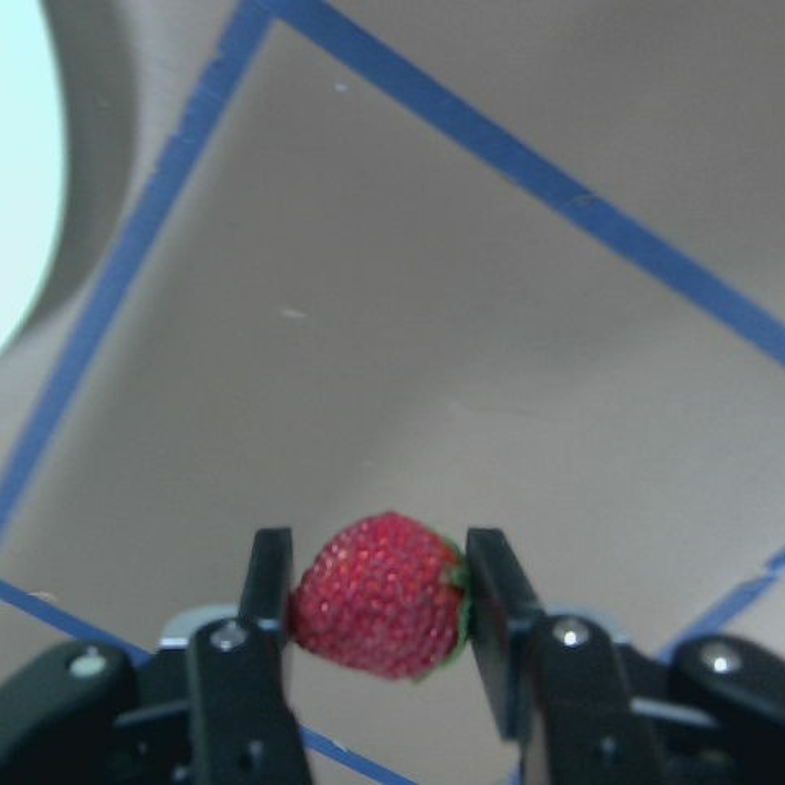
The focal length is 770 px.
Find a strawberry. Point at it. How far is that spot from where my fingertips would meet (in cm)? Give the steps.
Where the fingertips would meet: at (380, 576), depth ~ 15.9 cm
Strawberry: at (380, 605), depth ~ 13.9 cm
Forward = object depth - fingertip depth = 13.9 - 15.9 = -2.0 cm
Right of the fingertips ~ -0.1 cm
Down from the fingertips ~ 0.0 cm
Straight-line distance = sqrt(forward**2 + right**2 + down**2) = sqrt((-2.0)**2 + (-0.1)**2 + 0.0**2) = 2.0 cm
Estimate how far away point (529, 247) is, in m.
0.219
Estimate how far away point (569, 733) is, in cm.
8.3
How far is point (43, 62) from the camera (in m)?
0.189
